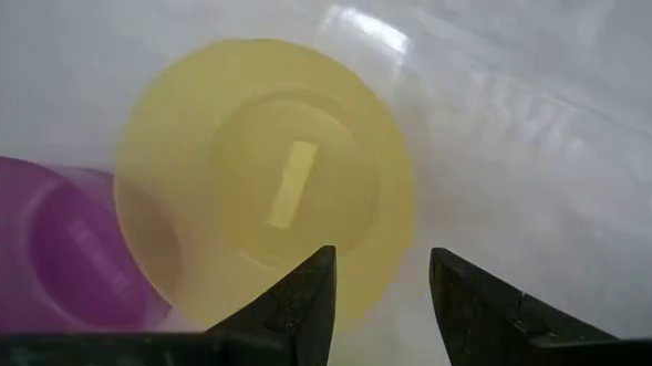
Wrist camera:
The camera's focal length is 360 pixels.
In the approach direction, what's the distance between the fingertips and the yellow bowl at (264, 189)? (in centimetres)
6.7 centimetres
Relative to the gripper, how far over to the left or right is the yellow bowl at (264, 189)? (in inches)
2.0 inches left
